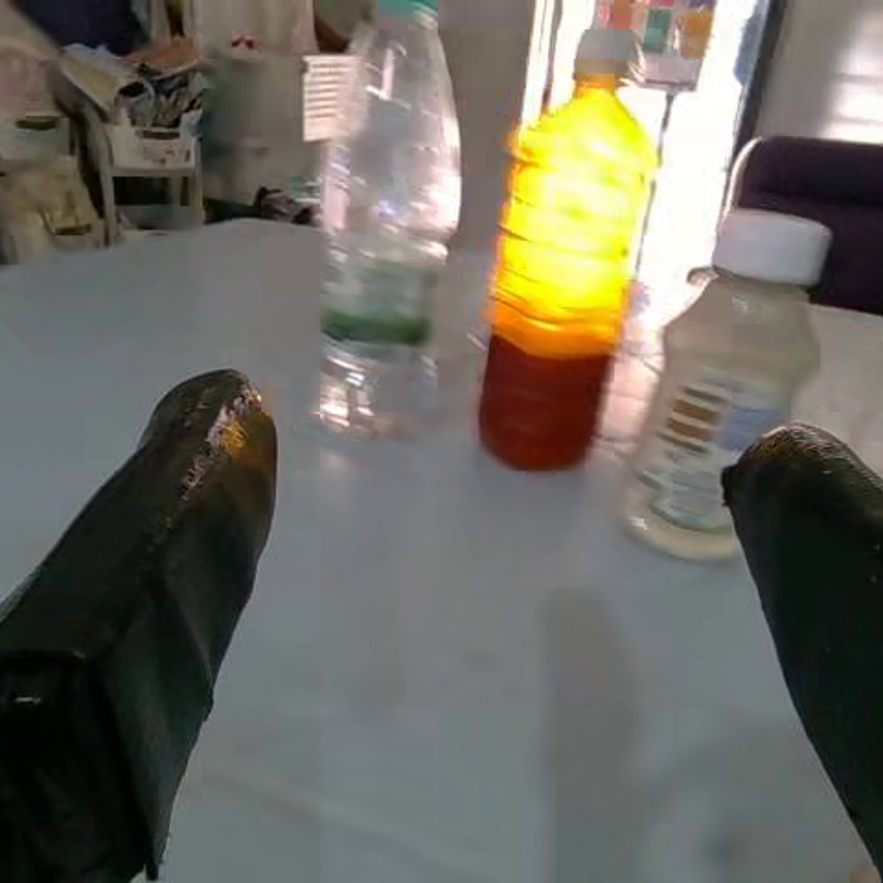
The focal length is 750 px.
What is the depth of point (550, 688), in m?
0.221
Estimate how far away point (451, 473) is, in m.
0.354
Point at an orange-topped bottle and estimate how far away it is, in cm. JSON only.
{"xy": [587, 160], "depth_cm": 30.6}
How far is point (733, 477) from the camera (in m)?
0.104
